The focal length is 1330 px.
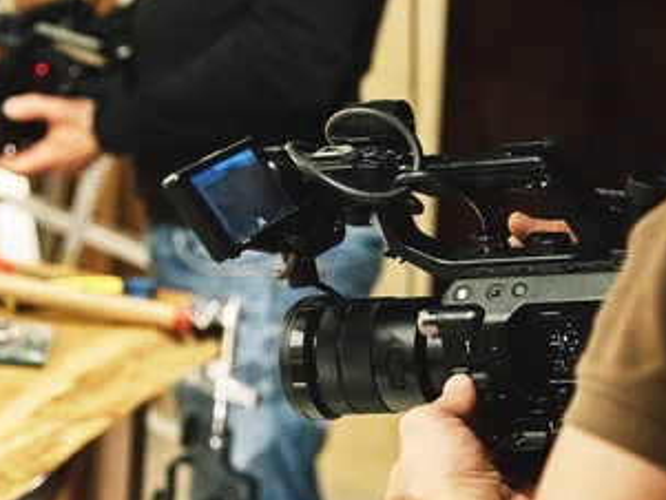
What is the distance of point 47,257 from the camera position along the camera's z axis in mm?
3323

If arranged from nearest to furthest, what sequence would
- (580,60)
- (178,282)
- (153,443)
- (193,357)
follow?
(193,357)
(178,282)
(580,60)
(153,443)

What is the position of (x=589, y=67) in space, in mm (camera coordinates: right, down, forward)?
(510, -363, 2693)

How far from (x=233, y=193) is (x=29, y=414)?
528mm

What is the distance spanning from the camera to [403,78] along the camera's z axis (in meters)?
3.04

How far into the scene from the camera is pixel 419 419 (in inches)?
30.3

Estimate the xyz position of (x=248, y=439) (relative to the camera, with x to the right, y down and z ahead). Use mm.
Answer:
(-114, 256, 1794)

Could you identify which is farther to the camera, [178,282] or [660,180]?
[178,282]

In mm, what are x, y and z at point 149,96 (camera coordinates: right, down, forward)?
(-242, -203, 1749)

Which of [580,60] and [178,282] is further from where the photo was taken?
[580,60]

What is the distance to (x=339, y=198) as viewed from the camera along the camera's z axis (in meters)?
0.86

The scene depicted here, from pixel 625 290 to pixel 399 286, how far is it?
2456 millimetres

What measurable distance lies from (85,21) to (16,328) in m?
0.53

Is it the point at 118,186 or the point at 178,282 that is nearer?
the point at 178,282

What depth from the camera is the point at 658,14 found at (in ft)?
8.54

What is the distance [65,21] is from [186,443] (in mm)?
599

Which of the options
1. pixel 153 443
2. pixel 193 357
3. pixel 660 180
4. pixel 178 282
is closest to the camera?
pixel 660 180

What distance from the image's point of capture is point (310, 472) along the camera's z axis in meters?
1.84

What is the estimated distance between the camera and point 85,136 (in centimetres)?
184

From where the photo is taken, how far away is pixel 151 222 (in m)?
1.86

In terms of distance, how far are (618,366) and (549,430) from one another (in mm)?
223

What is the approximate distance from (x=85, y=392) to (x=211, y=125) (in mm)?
482

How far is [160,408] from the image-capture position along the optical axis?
11.0ft
